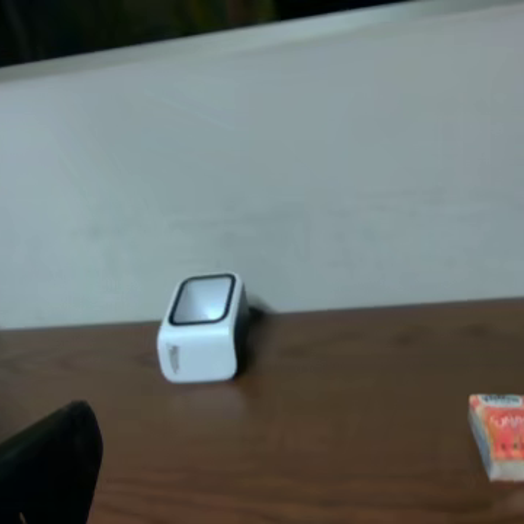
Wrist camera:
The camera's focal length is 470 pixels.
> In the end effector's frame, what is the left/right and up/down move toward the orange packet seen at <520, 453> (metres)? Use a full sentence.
The sideways and vertical offset from the gripper's axis to the orange packet seen at <520, 453> is 0.145 m right and 0.204 m down.
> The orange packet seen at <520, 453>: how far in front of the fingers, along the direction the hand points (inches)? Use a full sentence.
The fingertips would draw even with the orange packet seen at <520, 453> after a forward move of 7.3 in.
